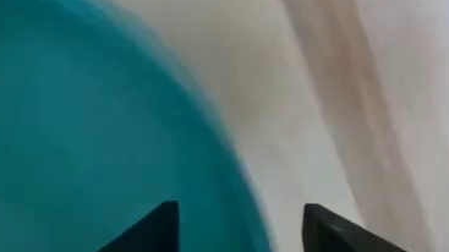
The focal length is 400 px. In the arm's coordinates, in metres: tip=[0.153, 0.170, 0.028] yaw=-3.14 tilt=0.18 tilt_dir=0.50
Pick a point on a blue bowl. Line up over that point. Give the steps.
Blue bowl: pixel (11, 126)
Spot straight below the gripper: (253, 159)
Offset right in the picture ≈ -0.095 m
Offset up in the picture ≈ 0.006 m
Picture right, in the arm's axes = (cos(yaw), sin(yaw)) = (cos(-3.14), sin(-3.14)) = (-1.000, -0.002)
Picture up, in the arm's axes = (-sin(yaw), cos(yaw)) = (0.002, -1.000)
Move = offset right * picture right + offset up * picture up = -0.095 * (-1.000, -0.002) + 0.006 * (0.002, -1.000) = (0.095, -0.006) m
Target = tip + move = (0.153, 0.170) + (0.095, -0.006) = (0.248, 0.164) m
Length of the move = sqrt(0.095^2 + (-0.006)^2) = 0.095 m
Lined up already (within 0.02 m)? 0.095 >= 0.02, so no
